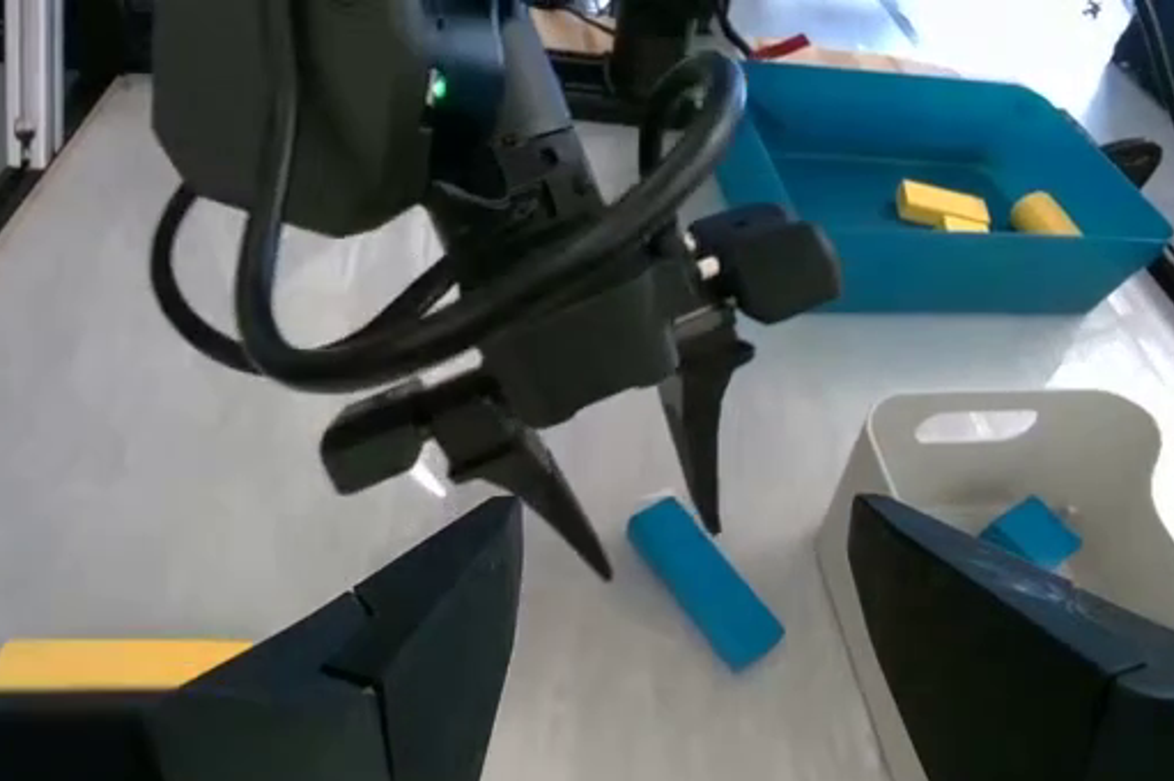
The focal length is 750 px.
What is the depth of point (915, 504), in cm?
35.3
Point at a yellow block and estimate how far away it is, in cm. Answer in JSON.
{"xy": [927, 203], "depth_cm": 51.2}
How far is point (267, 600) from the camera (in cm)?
28.1
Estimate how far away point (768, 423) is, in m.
0.379
